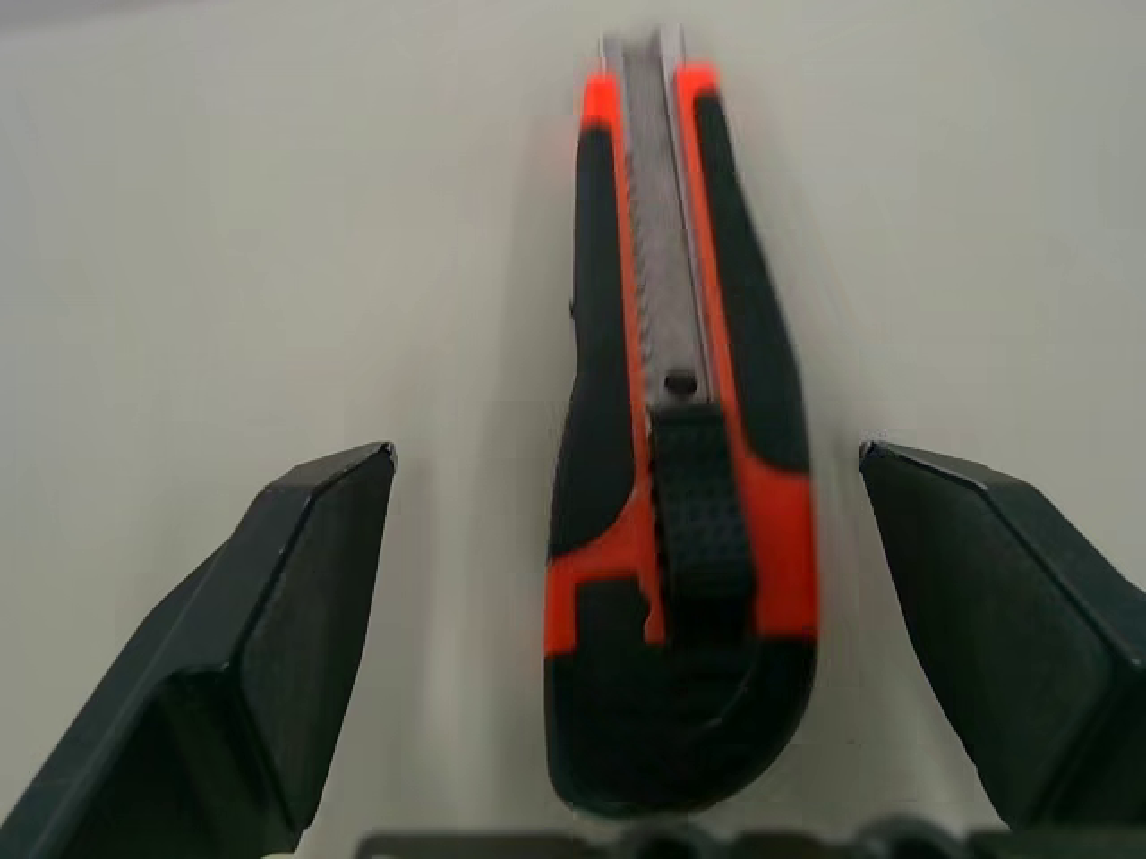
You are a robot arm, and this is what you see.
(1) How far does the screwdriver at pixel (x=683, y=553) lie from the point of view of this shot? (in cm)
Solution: Roughly 9.1 cm.
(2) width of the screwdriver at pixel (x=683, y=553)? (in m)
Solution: Roughly 0.034 m.
